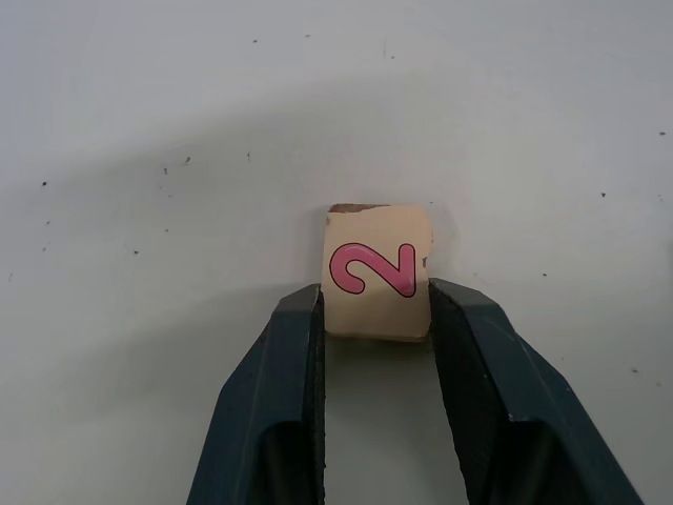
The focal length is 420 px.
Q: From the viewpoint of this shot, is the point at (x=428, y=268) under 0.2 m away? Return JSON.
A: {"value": true}
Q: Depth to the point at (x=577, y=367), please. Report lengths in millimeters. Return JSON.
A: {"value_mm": 98}
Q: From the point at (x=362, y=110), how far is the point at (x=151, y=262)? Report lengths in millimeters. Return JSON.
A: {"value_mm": 79}
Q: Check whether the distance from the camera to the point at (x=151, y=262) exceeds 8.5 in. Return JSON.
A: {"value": false}
